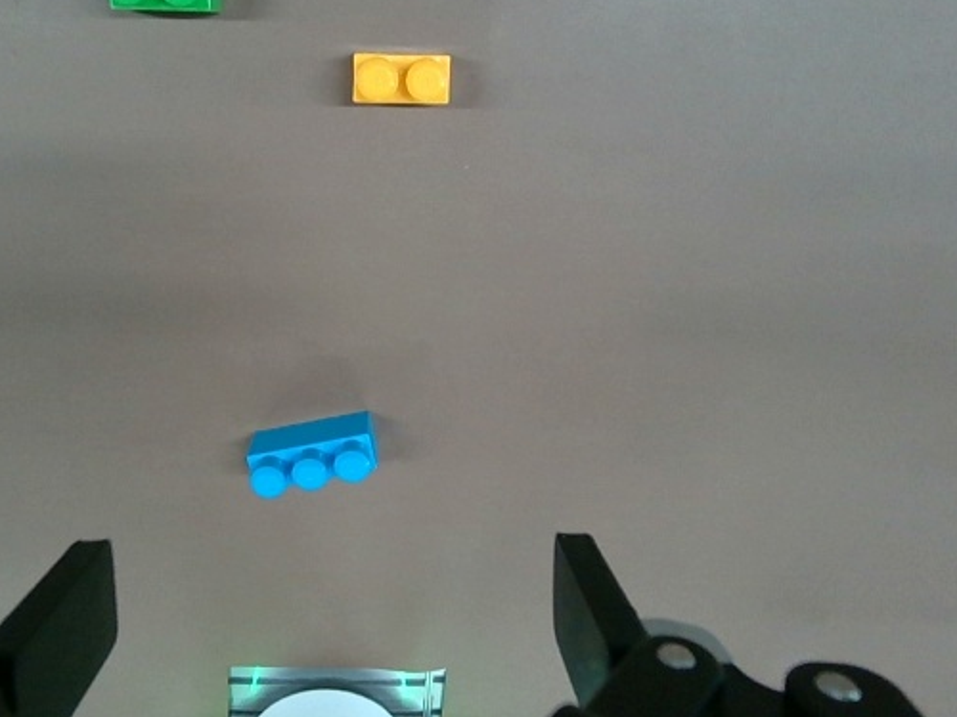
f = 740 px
- the small orange-yellow two-stud plastic brick near [385, 79] width (real): 3.2 centimeters
